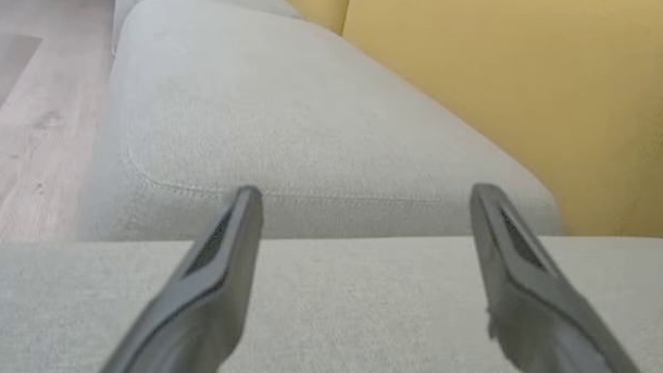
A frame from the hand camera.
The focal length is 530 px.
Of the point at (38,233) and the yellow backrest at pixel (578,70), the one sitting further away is the point at (38,233).
